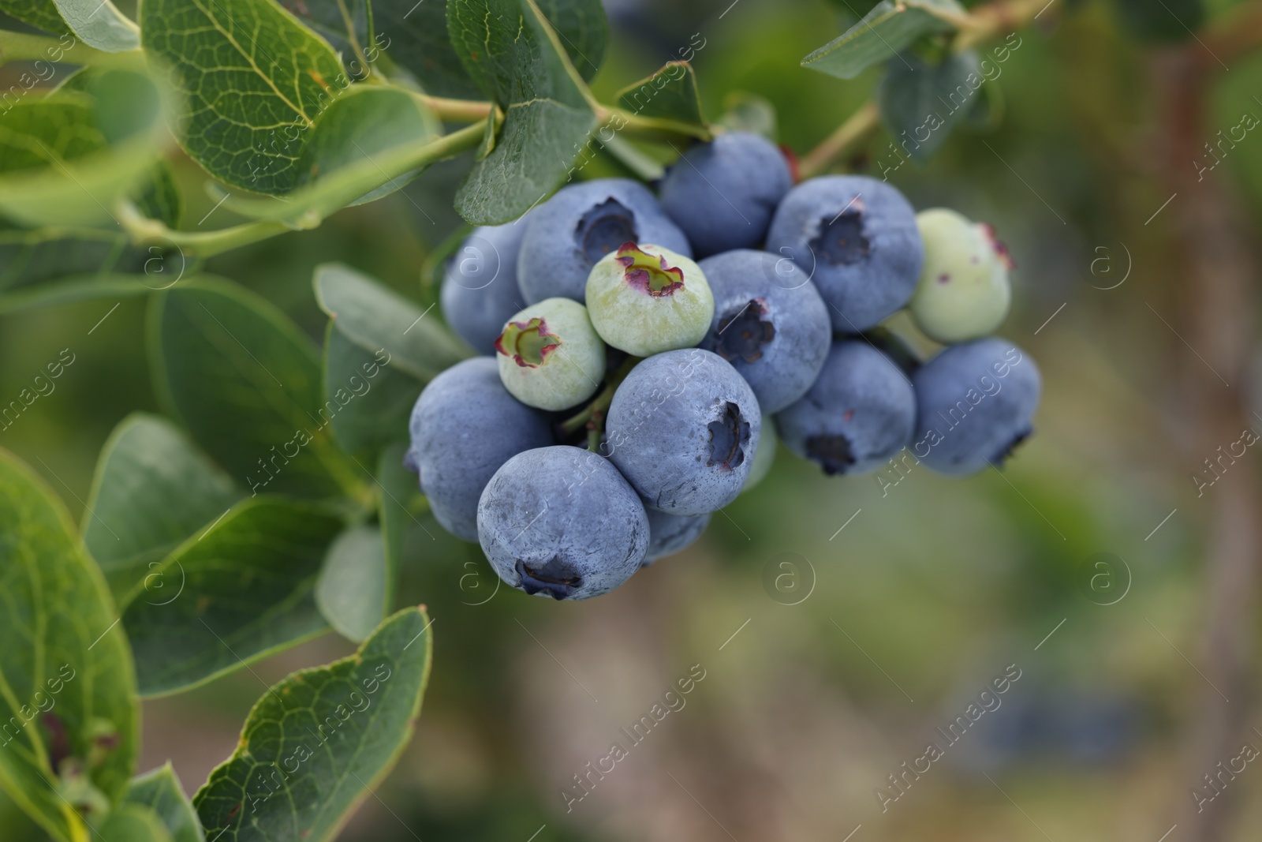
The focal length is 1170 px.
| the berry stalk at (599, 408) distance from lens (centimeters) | 10.2 |
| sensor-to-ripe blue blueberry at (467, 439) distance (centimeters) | 10.1 |
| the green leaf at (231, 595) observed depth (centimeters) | 12.6 |
